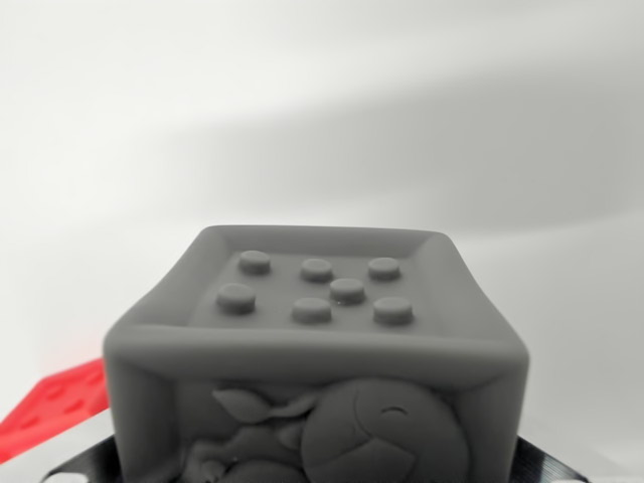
1. Tell me whether pixel 160,414 is closer to the camera than pixel 239,270.
1. No 2. Yes
2.
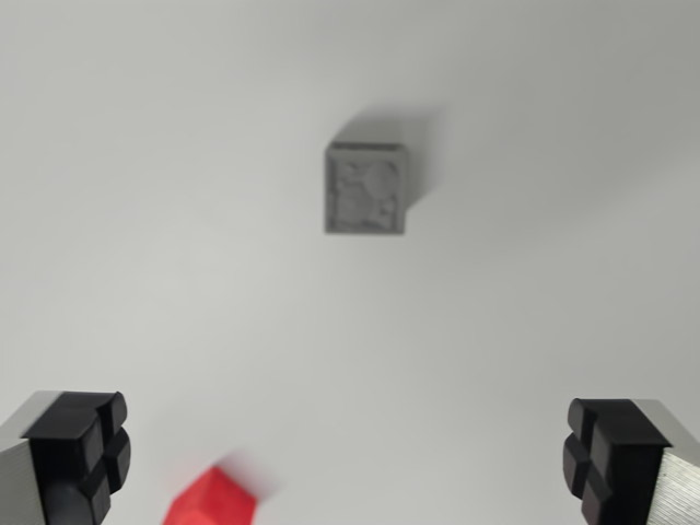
2. Tell me whether pixel 151,51 is closer to the camera than pixel 32,386.
1. Yes 2. No
1.
